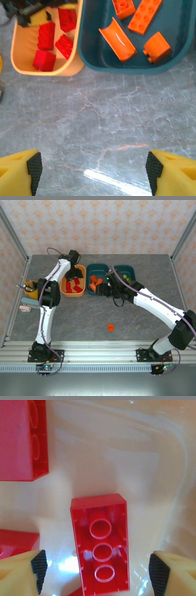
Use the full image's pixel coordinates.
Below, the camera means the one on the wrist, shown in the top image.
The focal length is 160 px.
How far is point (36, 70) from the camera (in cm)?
35.1
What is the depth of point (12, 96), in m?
0.42
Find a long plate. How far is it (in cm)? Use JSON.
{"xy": [145, 16], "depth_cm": 26.9}
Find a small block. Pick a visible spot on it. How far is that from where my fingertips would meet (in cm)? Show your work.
Where the fingertips would meet: at (93, 156), depth ≈ 9.3 cm
Small block: at (157, 47), depth ≈ 24.2 cm
Ahead = object depth - fingertip depth = 24.2 - 9.3 = 14.9 cm
Right of the fingertips ≈ 9.7 cm
Down from the fingertips ≈ -11.1 cm
Distance = √(ahead² + right² + down²) = √(14.9² + 9.7² + (-11.1)²) = 21.0 cm
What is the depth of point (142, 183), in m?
0.26
